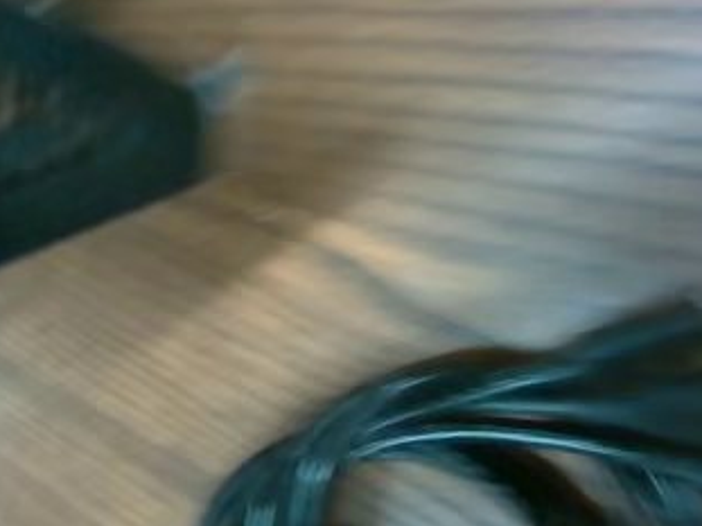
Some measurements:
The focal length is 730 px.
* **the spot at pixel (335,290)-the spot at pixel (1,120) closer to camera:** spot at pixel (1,120)
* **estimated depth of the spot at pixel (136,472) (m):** 0.19
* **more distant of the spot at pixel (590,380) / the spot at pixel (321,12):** spot at pixel (321,12)
